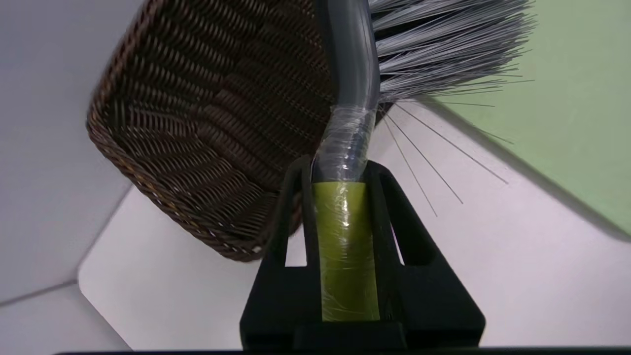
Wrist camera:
1. What distance is there between the point at x=546, y=315 and the green handle located at x=344, y=246? Round it. Spell it out.
Twenty-seven centimetres
2. Is the distance from the camera to the point at x=546, y=315 greater than the distance to the green handle located at x=344, y=246? (Y/N)
Y
3. Please report the distance between the lens and the point at x=218, y=205. Round it. Spell it out.
Twenty-seven centimetres
4. Work out how far the point at x=353, y=241 is from the camera's viewpoint. Round it. Spell it out.
Eleven centimetres
5. Tell me how far it is between the point at x=150, y=206 and the point at x=238, y=172. Round it. Spell it out.
Thirteen centimetres
6. Who's farther from the camera here, the point at x=238, y=172 or the point at x=94, y=269?
The point at x=94, y=269
